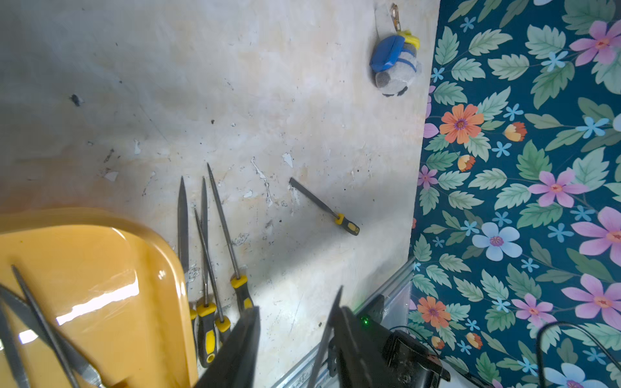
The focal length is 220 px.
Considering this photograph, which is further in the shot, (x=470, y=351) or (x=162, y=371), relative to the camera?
(x=470, y=351)

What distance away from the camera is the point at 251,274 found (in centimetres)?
25.1

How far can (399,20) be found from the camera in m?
0.385

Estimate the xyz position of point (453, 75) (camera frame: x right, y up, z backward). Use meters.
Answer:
(0.375, 0.278, -0.538)

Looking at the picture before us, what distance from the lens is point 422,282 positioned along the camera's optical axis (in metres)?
0.666

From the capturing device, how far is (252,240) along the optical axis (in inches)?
9.64

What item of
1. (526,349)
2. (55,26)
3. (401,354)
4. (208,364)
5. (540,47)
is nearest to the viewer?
(55,26)

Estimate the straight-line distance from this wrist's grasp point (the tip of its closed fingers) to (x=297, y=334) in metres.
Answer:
0.273

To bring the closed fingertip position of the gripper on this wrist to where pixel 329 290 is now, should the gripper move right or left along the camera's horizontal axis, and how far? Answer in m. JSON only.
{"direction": "right", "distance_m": 0.046}

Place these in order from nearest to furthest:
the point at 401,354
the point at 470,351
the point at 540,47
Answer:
the point at 401,354, the point at 540,47, the point at 470,351

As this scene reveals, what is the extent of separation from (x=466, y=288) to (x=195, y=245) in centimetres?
69.4

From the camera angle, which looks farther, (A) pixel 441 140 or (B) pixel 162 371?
(A) pixel 441 140

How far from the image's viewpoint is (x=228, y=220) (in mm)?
221

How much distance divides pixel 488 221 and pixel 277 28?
0.616 metres

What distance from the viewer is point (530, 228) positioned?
481 millimetres

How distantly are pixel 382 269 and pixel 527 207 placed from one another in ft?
1.128

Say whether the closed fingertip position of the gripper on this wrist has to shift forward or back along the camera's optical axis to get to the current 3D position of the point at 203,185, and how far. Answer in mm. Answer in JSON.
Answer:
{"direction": "forward", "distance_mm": 103}

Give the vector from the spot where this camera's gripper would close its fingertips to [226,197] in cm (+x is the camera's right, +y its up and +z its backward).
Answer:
(-7.6, 4.8, -12.1)

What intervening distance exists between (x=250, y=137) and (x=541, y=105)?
0.601 meters

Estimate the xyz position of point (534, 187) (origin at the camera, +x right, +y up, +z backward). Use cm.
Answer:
(50.4, 1.6, -46.9)

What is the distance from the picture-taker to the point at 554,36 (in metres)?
0.419

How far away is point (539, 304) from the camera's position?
1.595 feet

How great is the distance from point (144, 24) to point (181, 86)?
0.135ft

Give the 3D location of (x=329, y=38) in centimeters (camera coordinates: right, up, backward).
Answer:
(3.4, 18.8, -27.9)

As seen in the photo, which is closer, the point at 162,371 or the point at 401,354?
the point at 162,371

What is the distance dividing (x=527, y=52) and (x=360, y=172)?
442 millimetres

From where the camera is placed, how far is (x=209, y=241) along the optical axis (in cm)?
21.1
